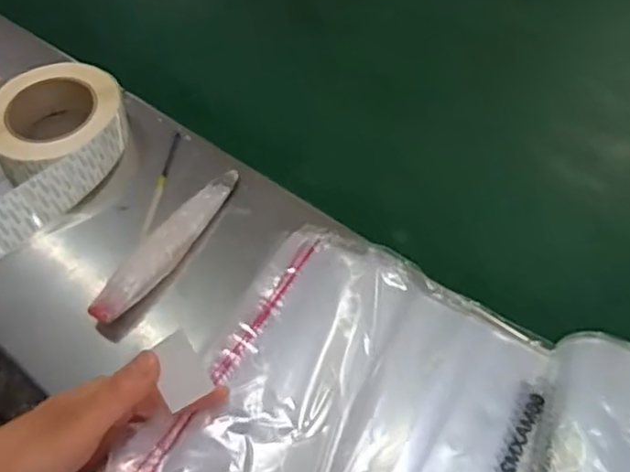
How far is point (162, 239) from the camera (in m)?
0.501
